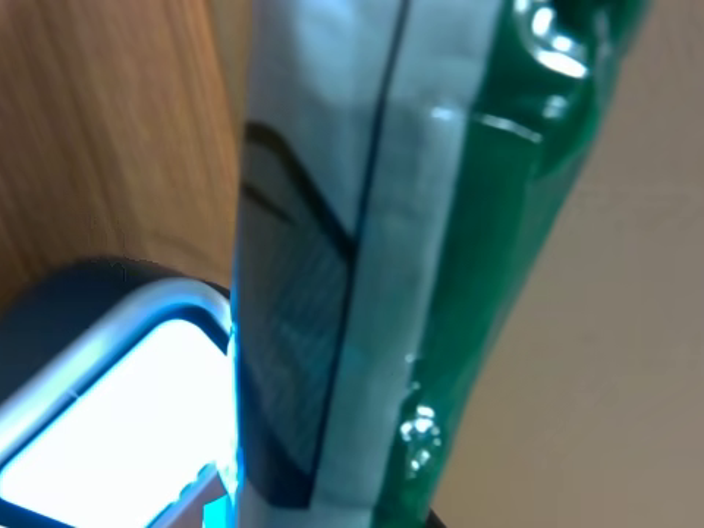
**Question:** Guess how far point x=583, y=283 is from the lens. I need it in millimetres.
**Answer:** Point x=583, y=283 sits about 230 mm away.

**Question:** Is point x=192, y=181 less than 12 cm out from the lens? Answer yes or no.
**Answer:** no

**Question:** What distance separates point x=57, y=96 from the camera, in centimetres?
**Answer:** I'd say 20.1 cm.

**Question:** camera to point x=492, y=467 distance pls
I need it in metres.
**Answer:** Somewhere near 0.309 m.

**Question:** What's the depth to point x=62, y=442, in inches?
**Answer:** Close to 5.8 in.

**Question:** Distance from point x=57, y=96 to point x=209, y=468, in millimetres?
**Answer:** About 171 mm apart.

